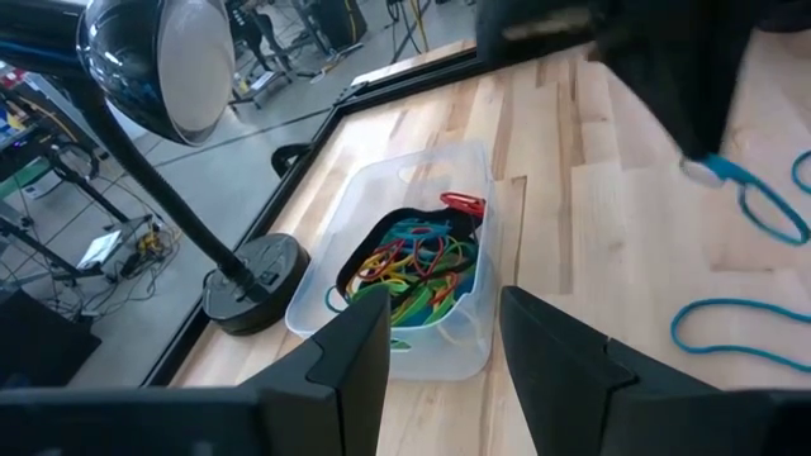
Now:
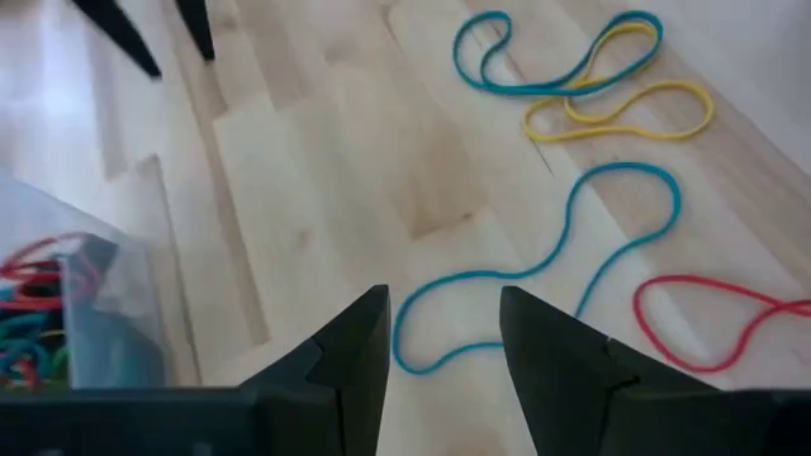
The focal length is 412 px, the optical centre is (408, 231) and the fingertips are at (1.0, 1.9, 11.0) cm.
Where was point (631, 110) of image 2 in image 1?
out of view
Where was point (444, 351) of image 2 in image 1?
[712, 343]
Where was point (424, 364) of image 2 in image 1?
[693, 346]
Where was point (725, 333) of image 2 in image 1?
out of view
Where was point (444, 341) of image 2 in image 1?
[715, 338]
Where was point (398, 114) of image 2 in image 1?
[723, 194]
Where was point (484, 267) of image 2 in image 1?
[776, 304]
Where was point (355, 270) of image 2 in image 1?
[654, 275]
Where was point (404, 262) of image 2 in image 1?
[699, 281]
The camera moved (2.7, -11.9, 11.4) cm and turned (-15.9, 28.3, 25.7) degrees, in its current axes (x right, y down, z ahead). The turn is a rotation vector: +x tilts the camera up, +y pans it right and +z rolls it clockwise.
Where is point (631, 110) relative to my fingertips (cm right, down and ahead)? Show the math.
Match in image 1: out of view, so can't triangulate
Depth ≈ 20.1 cm
Right of the camera ≈ 11.0 cm
Down from the camera ≈ -6.0 cm
Offset = (right, down, depth) − fingertips = (11.0, -6.0, 20.1) − (1.0, 1.9, 11.0) = (10.0, -7.9, 9.1) cm
Between the fingers? no
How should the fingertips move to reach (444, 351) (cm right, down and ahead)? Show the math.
Match in image 1: (712, 343)
Lens distortion: small
Corrected for the turn = (712, 343) rotated by (15.9, -28.3, -25.7) degrees = (462, 143)
Disparity in y = 143 − 351 = -208 px
Pixels from centre = 143 − 231 = -88 px
Depth = (focal length × move down − pixels from centre × move ahead) ÷ disparity = (412 × (-11.9) − (-88) × 11.4) ÷ (-208) = (-4902.8 − (-1003.2)) ÷ (-208) = -3899.6 ÷ (-208) = 18.7 cm
Right of the camera = (x − centre x) × depth ÷ focal length = (444 − 408) × 18.7 ÷ 412 = 1.6 cm
Down from the camera = (y − centre y) × depth ÷ focal length = (351 − 231) × 18.7 ÷ 412 = 5.4 cm
Offset = (right, down, depth) − fingertips = (1.6, 5.4, 18.7) − (1.0, 1.9, 11.0) = (0.6, 3.5, 7.7) cm
Between the fingers? no
